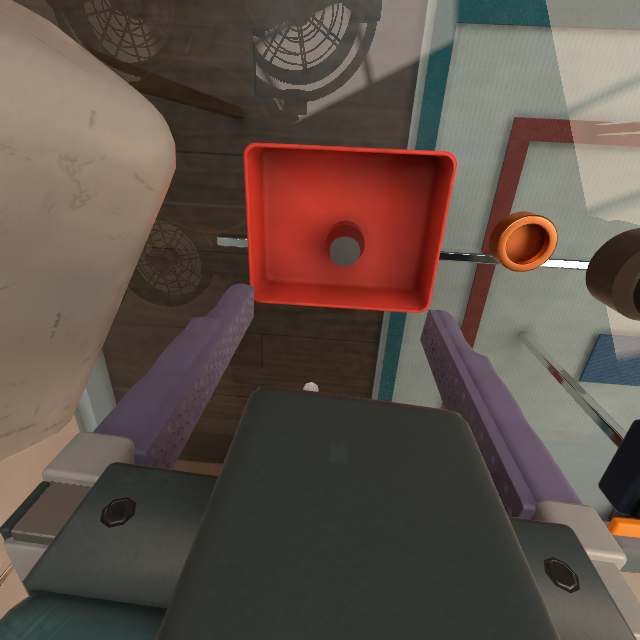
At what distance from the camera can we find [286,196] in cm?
32.9

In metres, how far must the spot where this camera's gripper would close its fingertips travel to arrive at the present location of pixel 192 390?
0.085

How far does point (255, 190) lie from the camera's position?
0.300 m

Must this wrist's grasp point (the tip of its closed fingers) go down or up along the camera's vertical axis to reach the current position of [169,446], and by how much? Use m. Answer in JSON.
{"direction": "down", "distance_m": 0.035}

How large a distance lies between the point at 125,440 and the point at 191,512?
29mm

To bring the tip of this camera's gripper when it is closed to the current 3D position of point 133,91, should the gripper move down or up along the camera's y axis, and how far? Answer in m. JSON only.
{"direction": "up", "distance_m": 0.055}

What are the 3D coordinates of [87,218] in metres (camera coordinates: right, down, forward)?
(-0.056, -0.025, 0.086)

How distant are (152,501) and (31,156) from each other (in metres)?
0.067

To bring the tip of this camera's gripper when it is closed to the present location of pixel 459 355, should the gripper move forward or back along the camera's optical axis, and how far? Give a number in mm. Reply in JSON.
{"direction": "back", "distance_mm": 40}

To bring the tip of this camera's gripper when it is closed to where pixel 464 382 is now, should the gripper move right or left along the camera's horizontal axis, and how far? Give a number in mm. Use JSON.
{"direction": "right", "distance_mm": 38}

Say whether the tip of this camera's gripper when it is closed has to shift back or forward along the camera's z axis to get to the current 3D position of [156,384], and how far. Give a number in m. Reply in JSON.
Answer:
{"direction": "back", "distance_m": 0.073}

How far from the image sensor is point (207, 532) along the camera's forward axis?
0.032 meters

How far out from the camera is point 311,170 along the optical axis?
317 mm

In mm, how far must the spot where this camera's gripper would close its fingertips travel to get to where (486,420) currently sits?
85

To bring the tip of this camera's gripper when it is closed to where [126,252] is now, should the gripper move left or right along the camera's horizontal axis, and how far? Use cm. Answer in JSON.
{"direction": "left", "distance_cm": 6.6}

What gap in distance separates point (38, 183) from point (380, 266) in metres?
0.304

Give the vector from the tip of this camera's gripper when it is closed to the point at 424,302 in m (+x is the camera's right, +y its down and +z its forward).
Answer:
(0.085, -0.012, 0.149)

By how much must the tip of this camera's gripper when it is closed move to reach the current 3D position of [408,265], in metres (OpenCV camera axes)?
(0.078, -0.050, 0.180)

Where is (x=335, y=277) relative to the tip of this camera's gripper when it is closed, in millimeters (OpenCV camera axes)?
(7, -40, 191)

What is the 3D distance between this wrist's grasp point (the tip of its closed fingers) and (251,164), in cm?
17.7
